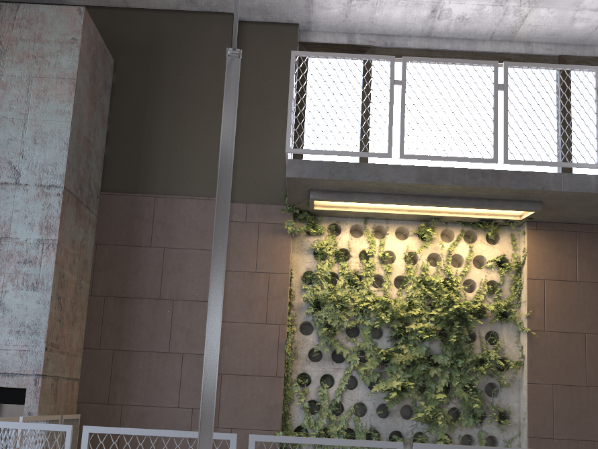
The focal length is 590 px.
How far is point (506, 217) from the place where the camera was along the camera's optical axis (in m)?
5.69

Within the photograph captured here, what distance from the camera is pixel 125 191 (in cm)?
588

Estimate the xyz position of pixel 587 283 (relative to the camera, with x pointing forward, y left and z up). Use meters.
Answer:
(5.64, -2.79, -0.56)

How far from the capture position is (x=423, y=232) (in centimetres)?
582

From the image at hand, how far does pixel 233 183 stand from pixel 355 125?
4.70ft

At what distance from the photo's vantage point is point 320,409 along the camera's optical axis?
5.45 metres

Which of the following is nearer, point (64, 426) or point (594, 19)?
point (64, 426)

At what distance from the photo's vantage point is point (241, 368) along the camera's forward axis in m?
5.46

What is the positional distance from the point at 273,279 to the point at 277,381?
983 millimetres

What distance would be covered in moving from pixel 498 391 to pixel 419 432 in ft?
2.83

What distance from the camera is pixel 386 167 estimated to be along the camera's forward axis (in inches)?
202

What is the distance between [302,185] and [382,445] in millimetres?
2593

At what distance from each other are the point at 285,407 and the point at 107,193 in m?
2.71

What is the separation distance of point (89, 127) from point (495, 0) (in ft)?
13.2

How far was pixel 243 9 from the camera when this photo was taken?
6395 mm

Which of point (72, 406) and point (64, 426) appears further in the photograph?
point (72, 406)

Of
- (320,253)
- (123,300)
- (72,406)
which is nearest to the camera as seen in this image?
(72,406)

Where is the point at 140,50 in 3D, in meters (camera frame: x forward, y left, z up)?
(6.33, 1.60, 1.73)

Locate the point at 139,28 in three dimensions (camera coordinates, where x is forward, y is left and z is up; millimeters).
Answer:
(6404, 1622, 1962)

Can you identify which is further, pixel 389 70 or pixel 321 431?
pixel 389 70

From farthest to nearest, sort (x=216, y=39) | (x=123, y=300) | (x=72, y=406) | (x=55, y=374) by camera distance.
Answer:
(x=216, y=39), (x=123, y=300), (x=72, y=406), (x=55, y=374)

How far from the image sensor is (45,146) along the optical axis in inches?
202

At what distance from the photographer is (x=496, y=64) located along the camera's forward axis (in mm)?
5398
